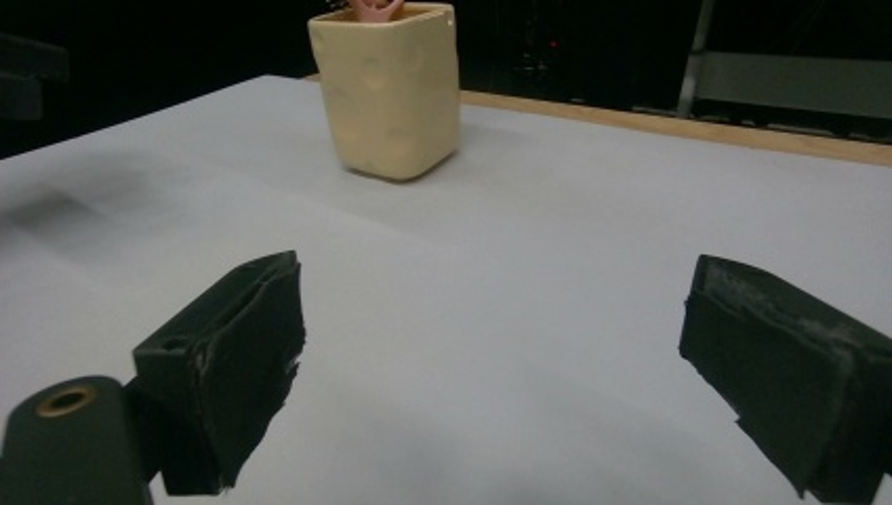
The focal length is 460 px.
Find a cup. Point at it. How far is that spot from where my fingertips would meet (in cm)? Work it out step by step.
Where the fingertips would meet: at (481, 278), depth ≈ 11.2 cm
Cup: at (388, 87), depth ≈ 29.8 cm
Forward = object depth - fingertip depth = 29.8 - 11.2 = 18.6 cm
Right of the fingertips ≈ -4.6 cm
Down from the fingertips ≈ -11.4 cm
Straight-line distance = √(forward² + right² + down²) = √(18.6² + (-4.6)² + (-11.4)²) = 22.3 cm
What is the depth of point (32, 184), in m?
0.396
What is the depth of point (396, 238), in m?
0.287
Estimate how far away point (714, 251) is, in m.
0.253
